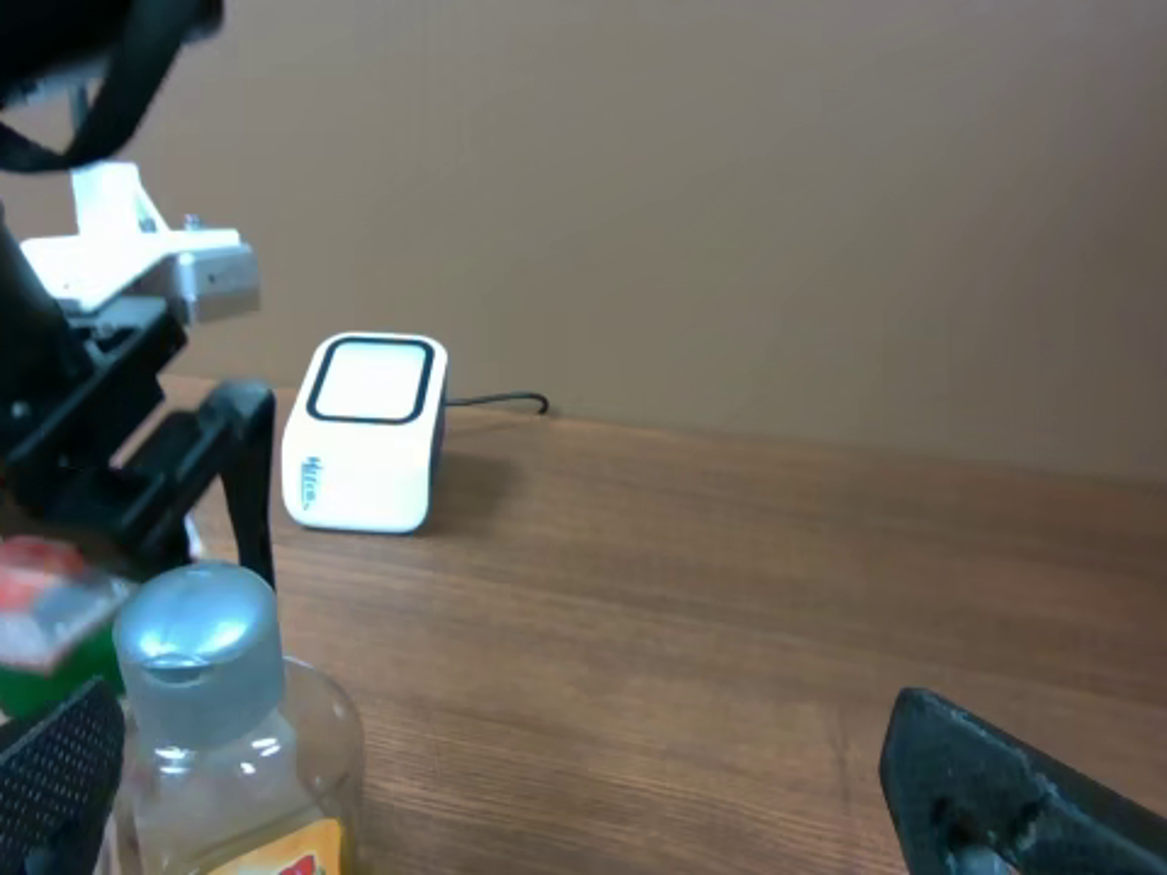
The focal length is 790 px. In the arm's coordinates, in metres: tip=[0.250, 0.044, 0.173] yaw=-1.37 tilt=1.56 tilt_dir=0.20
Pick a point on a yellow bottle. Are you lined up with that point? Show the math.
Yellow bottle: at (237, 798)
Spot straight below the gripper: below the image
Offset right in the image ~ -0.053 m
Offset up in the image ~ 0.044 m
Image right, in the arm's axes = (cos(yaw), sin(yaw)) = (cos(-1.37), sin(-1.37)) = (0.199, -0.980)
Image up, in the arm's axes = (-sin(yaw), cos(yaw)) = (0.980, 0.199)
Move = offset right * image right + offset up * image up = -0.053 * (0.199, -0.980) + 0.044 * (0.980, 0.199) = (0.033, 0.061) m
Target = tip + move = (0.250, 0.044) + (0.033, 0.061) = (0.283, 0.105) m
Distance to move = sqrt(0.033**2 + 0.061**2) = 0.069 m
Lined up (within 0.02 m)? 0.069 >= 0.02, so no
